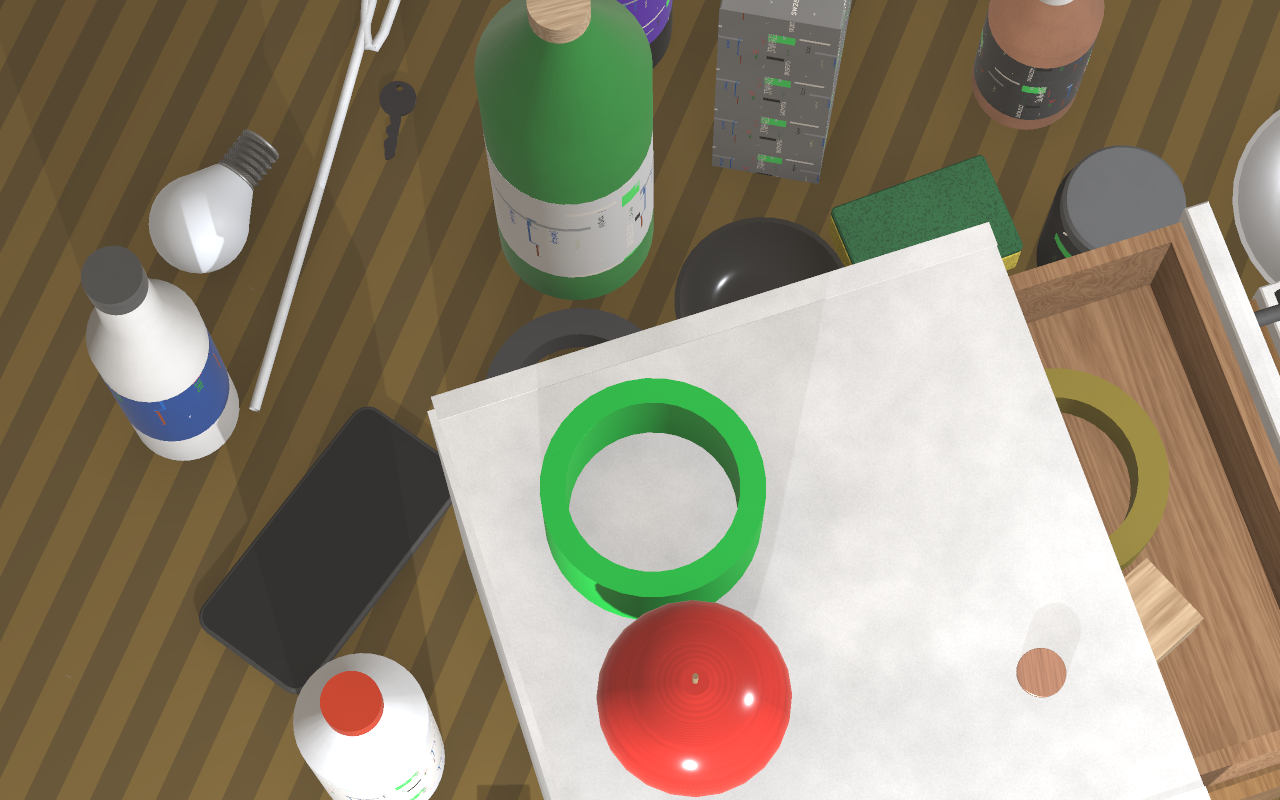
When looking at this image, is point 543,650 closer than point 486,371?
Yes

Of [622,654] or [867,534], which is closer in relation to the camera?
[622,654]

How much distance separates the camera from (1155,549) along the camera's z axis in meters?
1.41

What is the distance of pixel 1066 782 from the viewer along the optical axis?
1.28 m

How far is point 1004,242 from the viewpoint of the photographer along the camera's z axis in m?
1.63

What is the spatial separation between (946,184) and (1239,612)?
1.139 feet

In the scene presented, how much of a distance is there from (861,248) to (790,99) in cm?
10.9

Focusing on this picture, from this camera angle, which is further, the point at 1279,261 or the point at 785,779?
the point at 1279,261

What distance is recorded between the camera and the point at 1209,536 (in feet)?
4.62

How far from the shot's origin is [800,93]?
5.091ft

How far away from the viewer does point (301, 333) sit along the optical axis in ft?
5.42

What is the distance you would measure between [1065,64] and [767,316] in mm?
338

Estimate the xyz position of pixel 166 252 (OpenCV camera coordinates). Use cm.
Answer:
(-26.3, -8.2, 162.5)

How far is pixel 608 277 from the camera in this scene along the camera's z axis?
5.349 ft

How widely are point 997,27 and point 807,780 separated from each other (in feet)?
1.61

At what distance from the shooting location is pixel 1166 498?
4.553 ft

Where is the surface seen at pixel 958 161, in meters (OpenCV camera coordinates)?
(0.182, -0.137, 1.678)
